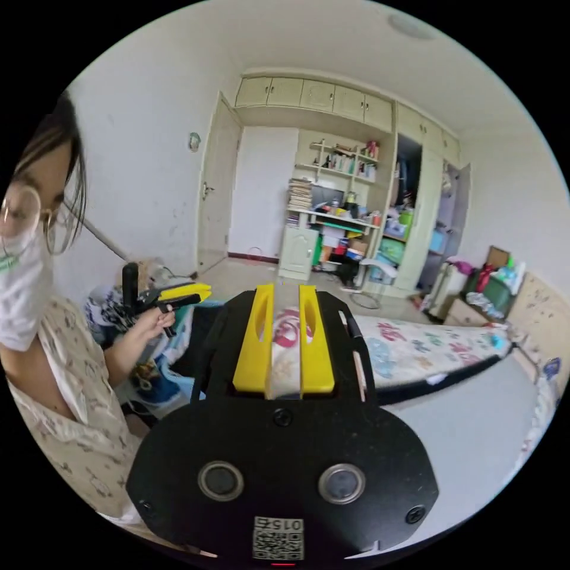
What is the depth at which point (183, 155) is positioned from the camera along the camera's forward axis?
4.151ft

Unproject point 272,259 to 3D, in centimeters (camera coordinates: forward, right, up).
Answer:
(317.2, -23.2, 55.1)

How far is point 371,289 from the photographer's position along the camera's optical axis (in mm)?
2573

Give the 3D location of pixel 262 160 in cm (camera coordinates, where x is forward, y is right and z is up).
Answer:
(244.9, -40.4, 226.1)

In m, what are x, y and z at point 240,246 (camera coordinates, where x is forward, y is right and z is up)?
(3.115, -0.867, 0.820)

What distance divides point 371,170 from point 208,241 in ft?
9.857

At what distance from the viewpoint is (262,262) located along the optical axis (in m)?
3.152

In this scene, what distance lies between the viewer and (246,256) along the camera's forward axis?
319.1cm

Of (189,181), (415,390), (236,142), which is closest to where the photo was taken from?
(415,390)

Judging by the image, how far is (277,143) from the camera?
2.308 metres

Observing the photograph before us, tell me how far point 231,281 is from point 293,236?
1.106m

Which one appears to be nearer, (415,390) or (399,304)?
(415,390)

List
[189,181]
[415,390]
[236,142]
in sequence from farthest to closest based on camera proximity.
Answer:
[236,142], [189,181], [415,390]

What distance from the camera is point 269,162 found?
2458 millimetres

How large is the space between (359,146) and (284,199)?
1.743 m

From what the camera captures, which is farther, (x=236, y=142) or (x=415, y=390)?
(x=236, y=142)

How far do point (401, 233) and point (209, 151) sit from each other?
304.7 centimetres

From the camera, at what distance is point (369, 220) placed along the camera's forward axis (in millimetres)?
2268

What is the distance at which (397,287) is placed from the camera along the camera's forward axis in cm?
250.6

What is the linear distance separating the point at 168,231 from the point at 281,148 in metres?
2.360

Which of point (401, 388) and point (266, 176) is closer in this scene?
point (401, 388)

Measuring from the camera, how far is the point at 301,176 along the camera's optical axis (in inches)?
100.12

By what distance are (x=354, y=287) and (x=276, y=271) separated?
1307 millimetres
